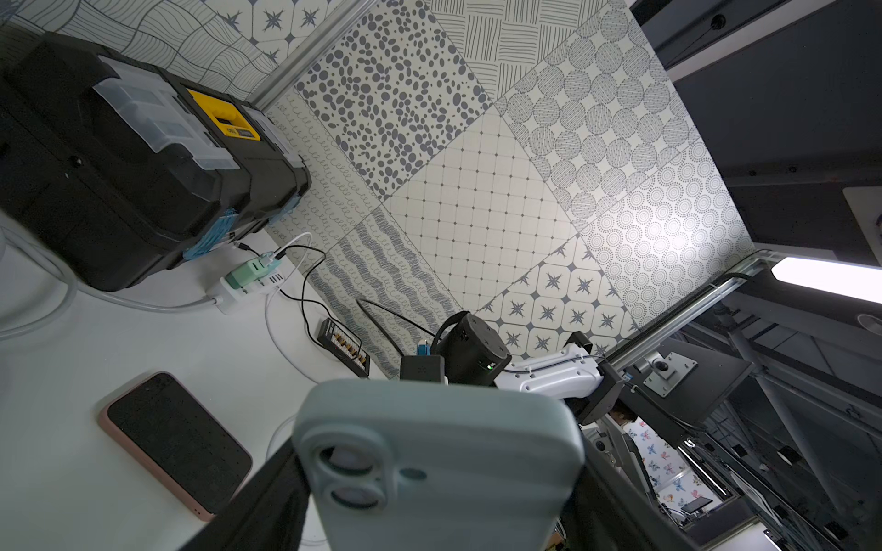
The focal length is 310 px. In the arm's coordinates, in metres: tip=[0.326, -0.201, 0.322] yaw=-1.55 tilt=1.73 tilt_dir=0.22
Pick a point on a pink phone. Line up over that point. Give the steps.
Pink phone: pixel (157, 421)
Going straight down, the gripper lands: below the picture
Offset right in the picture: about -0.068 m
Offset up in the picture: about 0.178 m
Picture right, in the arm's axes = (cos(yaw), sin(yaw)) = (cos(-1.55), sin(-1.55)) = (0.021, -1.000)
Picture up, in the arm's axes = (-sin(yaw), cos(yaw)) = (1.000, 0.021)
Move = offset right * picture right + offset up * picture up = -0.068 * (0.021, -1.000) + 0.178 * (1.000, 0.021) = (0.177, 0.072) m
Goal = tip + move = (0.326, -0.201) + (0.177, 0.072) = (0.503, -0.129) m
Length of the move = sqrt(0.177^2 + 0.072^2) = 0.191 m
Lined up before moving (within 0.02 m)? 0.191 >= 0.02, so no
